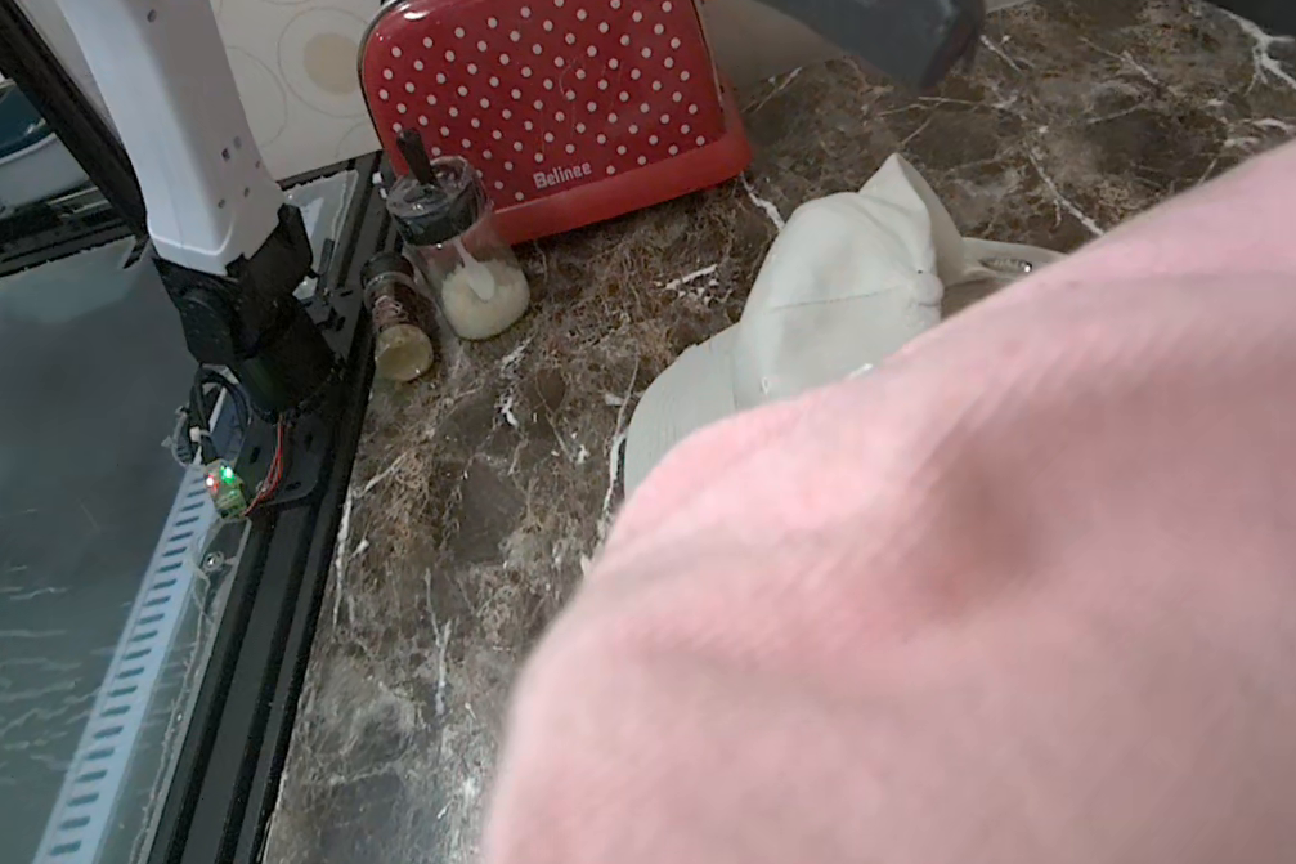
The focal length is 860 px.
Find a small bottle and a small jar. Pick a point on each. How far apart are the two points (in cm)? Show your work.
Small bottle: at (404, 353), depth ≈ 60.3 cm
Small jar: at (448, 219), depth ≈ 56.5 cm
Difference across the image ≈ 9.2 cm
Depth difference = 60.3 - 56.5 = 3.8 cm
Distance = √(difference across the image² + depth difference²) = √(9.2² + 3.8²) = 10.0 cm
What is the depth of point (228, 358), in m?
0.562
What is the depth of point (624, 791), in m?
0.076
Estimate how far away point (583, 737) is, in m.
0.081
